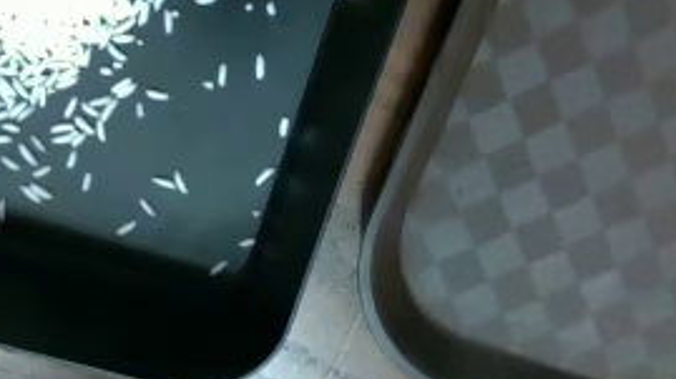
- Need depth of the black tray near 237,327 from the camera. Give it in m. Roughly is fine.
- 0.23 metres
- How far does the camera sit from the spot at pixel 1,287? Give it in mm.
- 222 millimetres
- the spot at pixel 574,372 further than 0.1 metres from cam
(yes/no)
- yes
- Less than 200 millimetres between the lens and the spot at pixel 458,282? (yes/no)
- no
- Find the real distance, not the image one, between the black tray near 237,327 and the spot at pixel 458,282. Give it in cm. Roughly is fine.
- 7 centimetres
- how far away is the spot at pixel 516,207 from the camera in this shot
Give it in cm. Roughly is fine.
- 24 centimetres
